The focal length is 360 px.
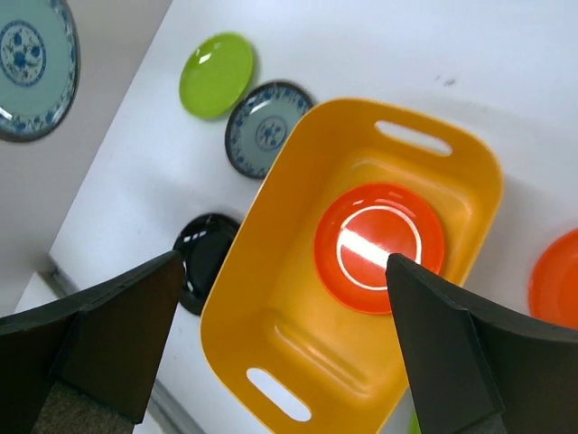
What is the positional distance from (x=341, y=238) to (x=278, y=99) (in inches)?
9.20

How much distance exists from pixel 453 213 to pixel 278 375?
263mm

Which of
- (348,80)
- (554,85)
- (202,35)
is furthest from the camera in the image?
(202,35)

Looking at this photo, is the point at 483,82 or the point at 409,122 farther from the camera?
the point at 483,82

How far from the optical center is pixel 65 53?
295mm

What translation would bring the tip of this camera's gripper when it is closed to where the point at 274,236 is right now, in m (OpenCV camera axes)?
(-0.021, 0.007, 0.270)

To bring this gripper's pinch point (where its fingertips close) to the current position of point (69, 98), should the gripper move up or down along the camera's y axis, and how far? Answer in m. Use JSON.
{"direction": "up", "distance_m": 0.119}

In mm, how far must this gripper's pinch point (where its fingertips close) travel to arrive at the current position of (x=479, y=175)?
250

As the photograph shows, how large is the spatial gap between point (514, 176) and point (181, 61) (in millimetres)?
571

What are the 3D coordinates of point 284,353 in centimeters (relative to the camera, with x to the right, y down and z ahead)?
(-1.5, 17.1, 43.4)

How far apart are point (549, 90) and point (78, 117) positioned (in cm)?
73.5

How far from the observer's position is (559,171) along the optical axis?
1.155 feet

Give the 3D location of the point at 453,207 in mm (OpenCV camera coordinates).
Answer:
(172, -8, 387)

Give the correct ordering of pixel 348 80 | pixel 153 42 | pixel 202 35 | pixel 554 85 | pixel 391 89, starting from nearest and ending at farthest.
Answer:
pixel 554 85, pixel 391 89, pixel 348 80, pixel 202 35, pixel 153 42

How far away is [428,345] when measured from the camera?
0.10 meters

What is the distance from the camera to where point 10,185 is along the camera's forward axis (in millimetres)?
620

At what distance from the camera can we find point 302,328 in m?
0.44

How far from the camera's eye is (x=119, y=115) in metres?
0.70

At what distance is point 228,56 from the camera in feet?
1.91

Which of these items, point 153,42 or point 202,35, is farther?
point 153,42

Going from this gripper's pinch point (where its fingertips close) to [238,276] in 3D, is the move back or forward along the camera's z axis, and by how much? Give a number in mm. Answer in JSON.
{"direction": "forward", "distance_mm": 246}

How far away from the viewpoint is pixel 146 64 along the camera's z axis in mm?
689

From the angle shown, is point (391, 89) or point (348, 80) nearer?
point (391, 89)

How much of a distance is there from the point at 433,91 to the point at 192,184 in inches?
14.87

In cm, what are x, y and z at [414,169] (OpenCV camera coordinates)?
(13.6, -5.2, 40.9)

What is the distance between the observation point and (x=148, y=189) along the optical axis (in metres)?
0.62
